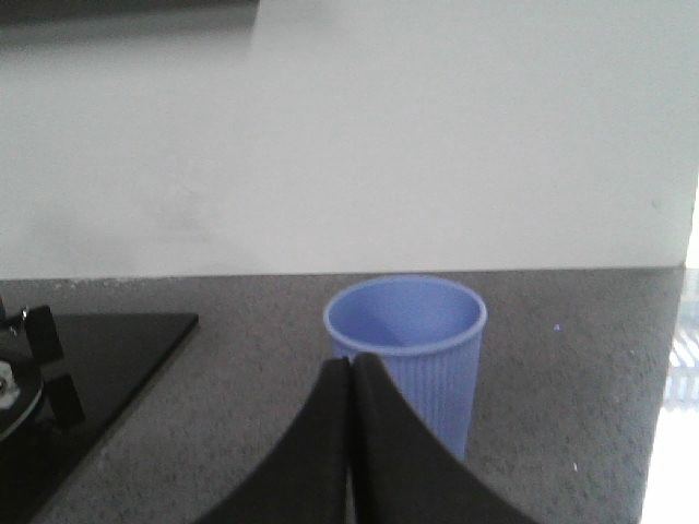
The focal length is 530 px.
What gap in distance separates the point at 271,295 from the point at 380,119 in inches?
8.03

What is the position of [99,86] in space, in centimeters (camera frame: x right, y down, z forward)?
(-25.9, -16.8, 55.1)

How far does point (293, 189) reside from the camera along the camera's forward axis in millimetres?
552

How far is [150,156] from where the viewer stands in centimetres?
56.4

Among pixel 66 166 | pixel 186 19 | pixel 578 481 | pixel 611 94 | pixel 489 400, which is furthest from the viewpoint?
pixel 66 166

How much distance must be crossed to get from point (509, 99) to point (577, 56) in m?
0.064

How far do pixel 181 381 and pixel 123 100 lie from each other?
11.96 inches

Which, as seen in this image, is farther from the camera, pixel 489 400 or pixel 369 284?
pixel 489 400

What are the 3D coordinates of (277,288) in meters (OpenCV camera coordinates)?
(-0.078, 0.039, 0.550)

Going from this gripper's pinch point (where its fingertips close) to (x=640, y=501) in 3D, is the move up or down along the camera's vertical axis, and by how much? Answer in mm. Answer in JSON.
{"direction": "down", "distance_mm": 99}

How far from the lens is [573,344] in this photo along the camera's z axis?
1.378ft

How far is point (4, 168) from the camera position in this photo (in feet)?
1.973

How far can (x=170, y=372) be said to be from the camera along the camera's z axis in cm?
43.4

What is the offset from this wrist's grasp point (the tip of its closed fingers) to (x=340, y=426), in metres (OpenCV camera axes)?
(-0.003, -0.004, -0.033)

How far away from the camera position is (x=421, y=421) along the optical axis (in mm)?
85

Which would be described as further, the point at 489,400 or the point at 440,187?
the point at 440,187

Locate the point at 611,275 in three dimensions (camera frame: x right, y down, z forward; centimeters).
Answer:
(24.4, 2.3, 51.2)

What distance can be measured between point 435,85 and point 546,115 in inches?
4.06

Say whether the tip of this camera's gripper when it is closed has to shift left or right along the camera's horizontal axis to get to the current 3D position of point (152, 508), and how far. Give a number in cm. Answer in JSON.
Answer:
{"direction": "left", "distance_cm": 11.4}

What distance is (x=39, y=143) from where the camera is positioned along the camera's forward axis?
0.582 m

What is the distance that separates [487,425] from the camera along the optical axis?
344 millimetres

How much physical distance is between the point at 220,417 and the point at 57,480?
10.1 centimetres

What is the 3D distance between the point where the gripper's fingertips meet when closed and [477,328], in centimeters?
14.5

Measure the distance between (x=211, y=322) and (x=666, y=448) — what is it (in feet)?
1.212

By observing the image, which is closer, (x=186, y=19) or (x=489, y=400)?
(x=489, y=400)

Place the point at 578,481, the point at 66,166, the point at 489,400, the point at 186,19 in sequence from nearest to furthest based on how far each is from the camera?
the point at 578,481, the point at 489,400, the point at 186,19, the point at 66,166

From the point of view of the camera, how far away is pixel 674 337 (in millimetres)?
418
